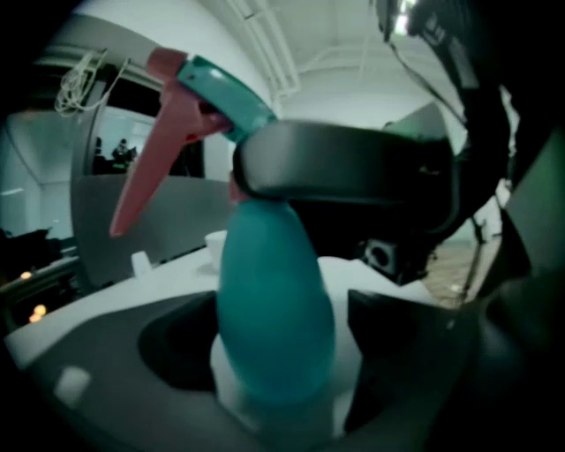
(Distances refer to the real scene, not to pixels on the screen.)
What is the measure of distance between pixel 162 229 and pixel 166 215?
3.8cm

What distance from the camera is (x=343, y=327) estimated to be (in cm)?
11.6

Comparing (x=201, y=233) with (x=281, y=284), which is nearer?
(x=281, y=284)

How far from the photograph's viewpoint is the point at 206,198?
0.434 m

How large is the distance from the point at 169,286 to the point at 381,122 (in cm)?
267.5

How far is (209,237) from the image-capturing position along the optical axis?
0.247 metres

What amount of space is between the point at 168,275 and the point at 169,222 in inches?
6.09

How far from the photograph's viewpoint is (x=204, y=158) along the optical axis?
86.0cm

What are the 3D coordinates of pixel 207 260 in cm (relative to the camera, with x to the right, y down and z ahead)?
(-20.7, 9.6, 32.2)

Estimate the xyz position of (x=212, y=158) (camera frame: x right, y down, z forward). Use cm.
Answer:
(-52.2, -48.8, 84.3)

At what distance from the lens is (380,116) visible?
1.408 metres

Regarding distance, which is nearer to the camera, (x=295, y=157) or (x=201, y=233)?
(x=295, y=157)

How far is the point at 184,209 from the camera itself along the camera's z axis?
1.160ft

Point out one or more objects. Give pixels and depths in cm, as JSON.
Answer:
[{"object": "teal spray bottle", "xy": [274, 290], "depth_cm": 4.7}]

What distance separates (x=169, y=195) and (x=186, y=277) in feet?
0.792

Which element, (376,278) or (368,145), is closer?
(368,145)

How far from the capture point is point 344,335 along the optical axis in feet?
0.348

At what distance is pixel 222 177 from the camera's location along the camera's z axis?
84.0 centimetres
